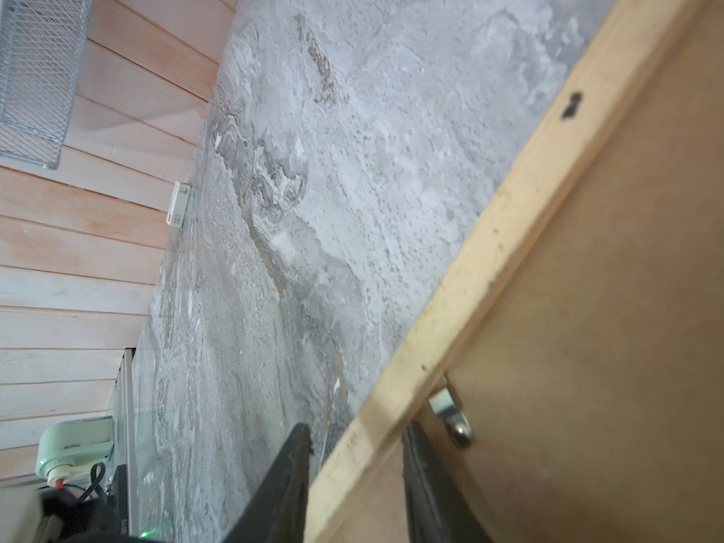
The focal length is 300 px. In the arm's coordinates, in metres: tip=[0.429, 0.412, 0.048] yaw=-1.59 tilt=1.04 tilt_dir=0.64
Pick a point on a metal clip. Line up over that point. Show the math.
Metal clip: at (441, 400)
Where the gripper would land: (375, 434)
Gap right in the image: about 0.022 m
Gap up in the image: about 0.011 m
Image right, in the arm's axes = (cos(yaw), sin(yaw)) = (cos(-1.59), sin(-1.59)) = (-0.019, -1.000)
Image up, in the arm's axes = (-sin(yaw), cos(yaw)) = (1.000, -0.019)
Move = gap right * image right + gap up * image up = 0.022 * (-0.019, -1.000) + 0.011 * (1.000, -0.019) = (0.011, -0.022) m
Target = tip + move = (0.429, 0.412) + (0.011, -0.022) = (0.440, 0.390) m
Distance to move = sqrt(0.011^2 + (-0.022)^2) = 0.025 m
Lined up to begin with (within 0.02 m)? 0.025 >= 0.02, so no
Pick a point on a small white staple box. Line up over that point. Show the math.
Small white staple box: at (182, 189)
Where the gripper would land: (375, 434)
Gap right in the image: about -0.346 m
Gap up in the image: about 0.231 m
Image right, in the arm's axes = (cos(yaw), sin(yaw)) = (cos(-1.59), sin(-1.59)) = (-0.019, -1.000)
Image up, in the arm's axes = (-sin(yaw), cos(yaw)) = (1.000, -0.019)
Move = gap right * image right + gap up * image up = -0.346 * (-0.019, -1.000) + 0.231 * (1.000, -0.019) = (0.238, 0.342) m
Target = tip + move = (0.429, 0.412) + (0.238, 0.342) = (0.667, 0.754) m
Distance to move = sqrt(0.238^2 + 0.342^2) = 0.417 m
Lined up to begin with (within 0.02 m)? 0.417 >= 0.02, so no
